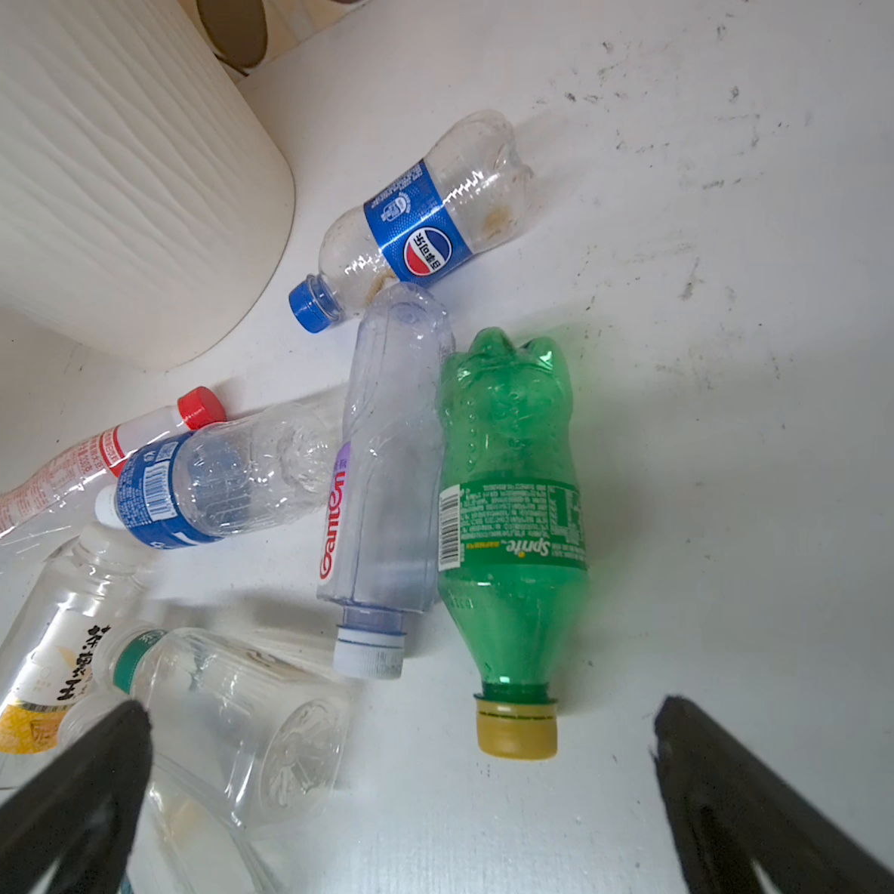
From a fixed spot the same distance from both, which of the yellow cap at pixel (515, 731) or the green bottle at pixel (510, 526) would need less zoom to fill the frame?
the green bottle
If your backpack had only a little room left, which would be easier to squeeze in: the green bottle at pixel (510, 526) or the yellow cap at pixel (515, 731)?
the yellow cap
